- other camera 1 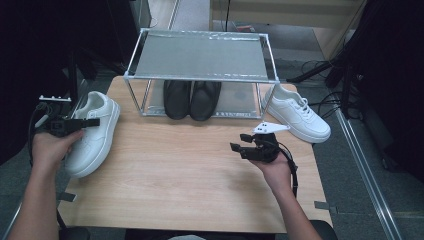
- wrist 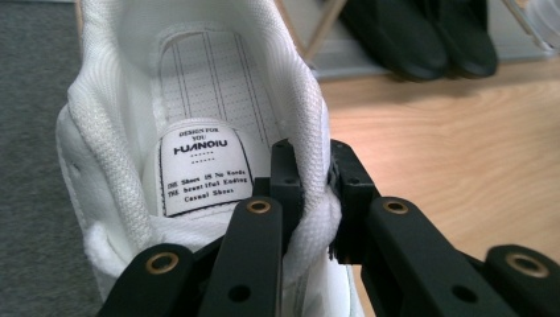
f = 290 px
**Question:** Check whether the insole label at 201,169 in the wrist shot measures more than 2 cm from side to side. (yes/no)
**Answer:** Yes

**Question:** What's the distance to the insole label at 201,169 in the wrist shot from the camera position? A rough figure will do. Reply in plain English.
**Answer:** Along the camera's viewing axis, the insole label at 201,169 in the wrist shot is 13 cm out.

